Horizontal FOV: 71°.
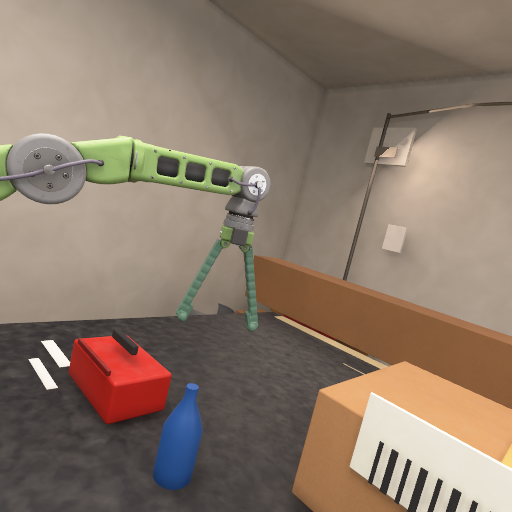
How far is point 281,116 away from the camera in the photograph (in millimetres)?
4288

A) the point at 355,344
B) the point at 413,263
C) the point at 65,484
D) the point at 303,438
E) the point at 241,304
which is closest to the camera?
the point at 65,484

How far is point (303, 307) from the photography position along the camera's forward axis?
7.979ft

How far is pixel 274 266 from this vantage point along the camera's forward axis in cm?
263.7

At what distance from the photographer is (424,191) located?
3.732 metres

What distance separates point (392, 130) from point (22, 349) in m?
3.907

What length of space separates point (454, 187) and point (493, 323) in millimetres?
1326

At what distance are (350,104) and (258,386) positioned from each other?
401.9 centimetres

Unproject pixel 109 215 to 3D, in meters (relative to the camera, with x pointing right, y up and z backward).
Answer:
(-1.276, 0.353, -3.142)

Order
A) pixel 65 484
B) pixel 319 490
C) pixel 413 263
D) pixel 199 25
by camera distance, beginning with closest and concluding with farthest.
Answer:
pixel 65 484 < pixel 319 490 < pixel 199 25 < pixel 413 263

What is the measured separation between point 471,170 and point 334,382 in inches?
113.68

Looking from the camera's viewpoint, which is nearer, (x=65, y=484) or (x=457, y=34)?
(x=65, y=484)

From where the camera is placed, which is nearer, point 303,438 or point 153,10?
point 303,438

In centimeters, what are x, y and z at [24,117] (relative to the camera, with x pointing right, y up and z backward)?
(-163.7, 97.9, -255.1)

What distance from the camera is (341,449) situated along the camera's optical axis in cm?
78.6

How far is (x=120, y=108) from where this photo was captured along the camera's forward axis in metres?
2.989

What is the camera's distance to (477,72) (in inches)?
134.80

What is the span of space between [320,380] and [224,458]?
0.728 metres

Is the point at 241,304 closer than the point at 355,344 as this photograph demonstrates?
No

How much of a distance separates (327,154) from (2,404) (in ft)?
14.155

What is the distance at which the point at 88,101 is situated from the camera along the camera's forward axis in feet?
9.220

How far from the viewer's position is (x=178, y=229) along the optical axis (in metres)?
3.669

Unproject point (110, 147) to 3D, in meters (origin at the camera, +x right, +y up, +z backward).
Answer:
(-0.242, 0.181, -0.601)
